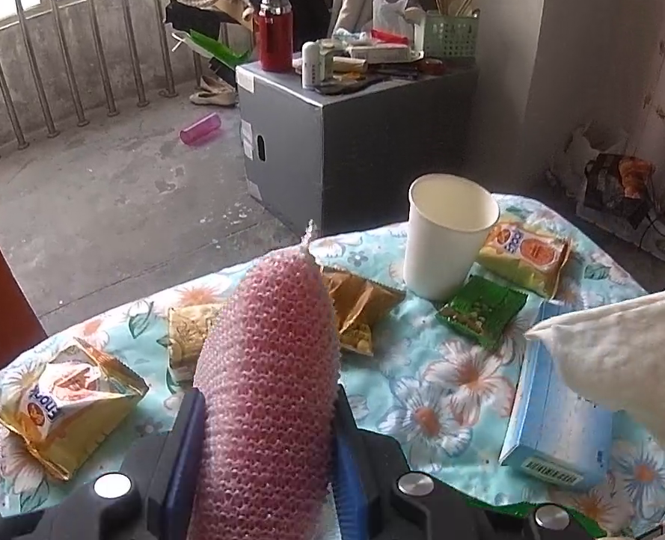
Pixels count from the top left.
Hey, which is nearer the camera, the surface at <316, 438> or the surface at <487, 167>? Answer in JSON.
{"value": "surface at <316, 438>"}
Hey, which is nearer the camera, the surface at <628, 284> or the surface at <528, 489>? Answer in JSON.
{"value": "surface at <528, 489>"}
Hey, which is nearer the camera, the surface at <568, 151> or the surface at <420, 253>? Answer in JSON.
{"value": "surface at <420, 253>"}
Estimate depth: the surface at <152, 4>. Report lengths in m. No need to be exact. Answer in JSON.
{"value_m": 1.71}
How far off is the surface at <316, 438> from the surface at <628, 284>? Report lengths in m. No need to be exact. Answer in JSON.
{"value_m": 0.43}
